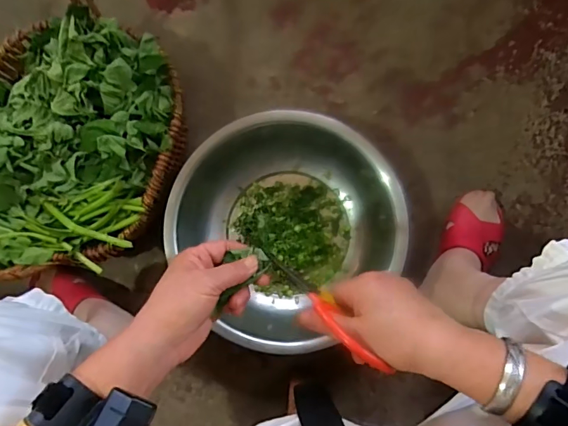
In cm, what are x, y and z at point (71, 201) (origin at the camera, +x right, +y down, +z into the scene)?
(-31.2, -1.6, 62.1)

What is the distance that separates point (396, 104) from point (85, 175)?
1.712 ft

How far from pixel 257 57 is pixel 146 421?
2.170 ft

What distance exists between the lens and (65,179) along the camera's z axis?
613 mm

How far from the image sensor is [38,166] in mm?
623

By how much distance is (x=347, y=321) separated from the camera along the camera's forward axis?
350 millimetres

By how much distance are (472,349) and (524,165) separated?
20.88 inches

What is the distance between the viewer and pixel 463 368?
0.971 ft

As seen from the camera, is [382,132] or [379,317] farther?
[382,132]

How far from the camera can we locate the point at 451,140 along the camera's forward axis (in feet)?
2.378

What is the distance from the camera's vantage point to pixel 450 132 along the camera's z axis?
0.727m

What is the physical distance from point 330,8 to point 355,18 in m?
0.050

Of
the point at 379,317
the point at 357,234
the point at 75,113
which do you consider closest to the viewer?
the point at 379,317

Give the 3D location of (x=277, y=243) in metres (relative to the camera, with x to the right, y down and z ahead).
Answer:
(-0.010, 0.051, 0.700)

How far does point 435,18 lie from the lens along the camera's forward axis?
75.8cm

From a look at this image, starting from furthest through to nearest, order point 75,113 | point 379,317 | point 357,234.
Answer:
point 357,234, point 75,113, point 379,317

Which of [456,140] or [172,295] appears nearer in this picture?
[172,295]

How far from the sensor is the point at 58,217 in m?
0.613

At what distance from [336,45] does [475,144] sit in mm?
300

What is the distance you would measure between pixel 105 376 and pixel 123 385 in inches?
0.59

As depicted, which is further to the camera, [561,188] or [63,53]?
[561,188]

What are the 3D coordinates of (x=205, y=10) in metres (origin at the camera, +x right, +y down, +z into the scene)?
(-0.147, -0.378, 0.788)

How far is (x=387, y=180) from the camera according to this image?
636mm
